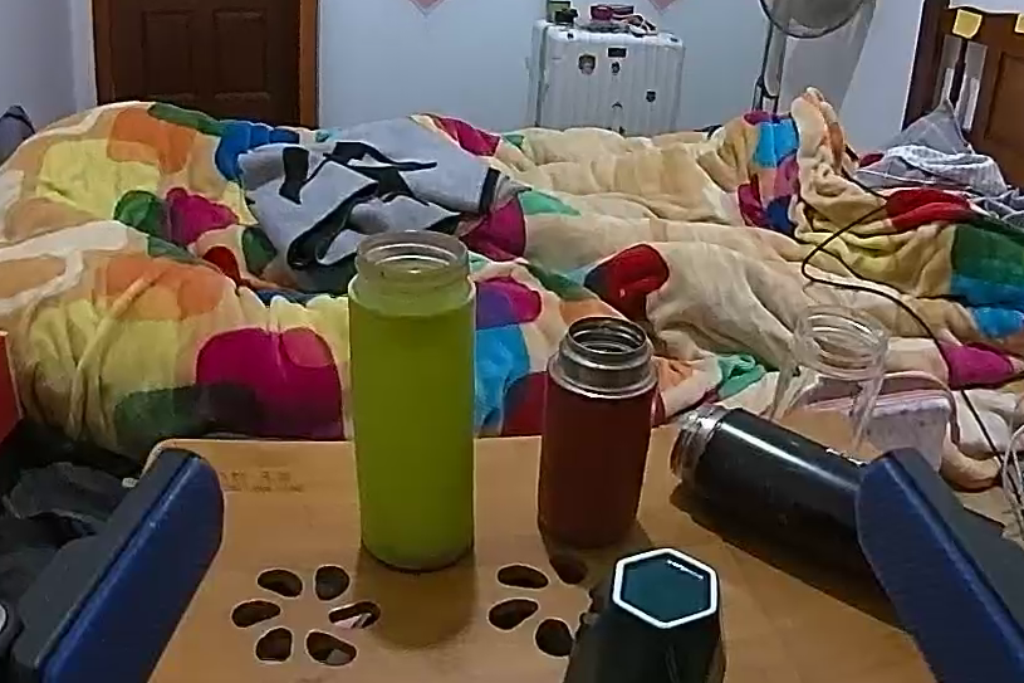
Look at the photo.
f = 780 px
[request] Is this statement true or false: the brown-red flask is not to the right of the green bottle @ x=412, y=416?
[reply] false
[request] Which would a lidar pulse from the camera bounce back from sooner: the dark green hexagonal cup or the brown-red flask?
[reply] the dark green hexagonal cup
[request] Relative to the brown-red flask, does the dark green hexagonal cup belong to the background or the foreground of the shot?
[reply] the foreground
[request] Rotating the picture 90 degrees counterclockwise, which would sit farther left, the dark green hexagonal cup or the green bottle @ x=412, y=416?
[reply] the green bottle
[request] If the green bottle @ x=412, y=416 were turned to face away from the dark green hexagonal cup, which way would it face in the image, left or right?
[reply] left
